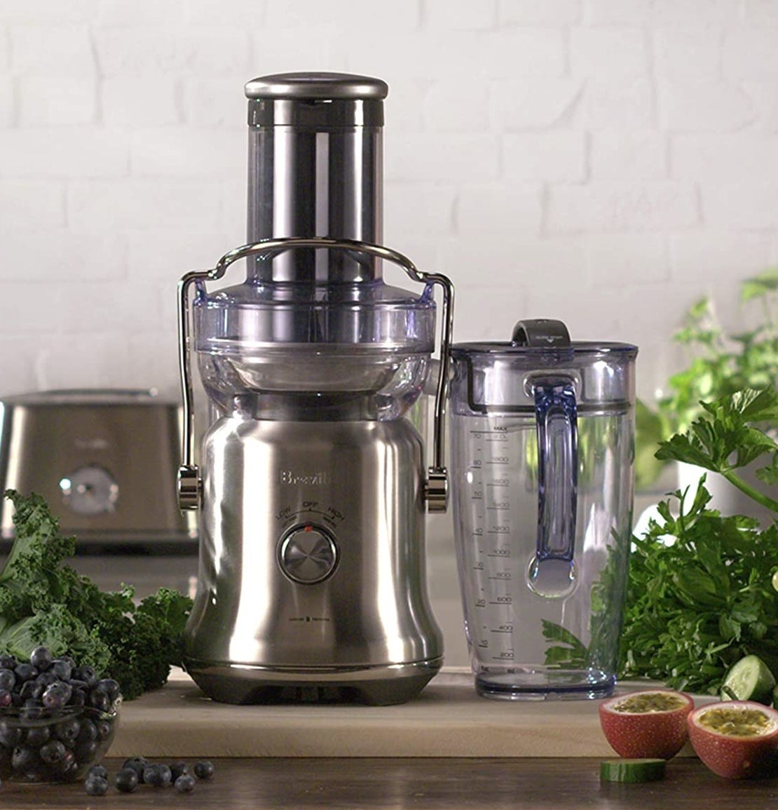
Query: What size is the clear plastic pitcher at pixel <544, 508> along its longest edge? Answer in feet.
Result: About 1 ft.
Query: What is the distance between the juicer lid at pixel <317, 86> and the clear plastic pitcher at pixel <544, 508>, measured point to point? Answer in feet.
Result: That's roughly 1 ft.
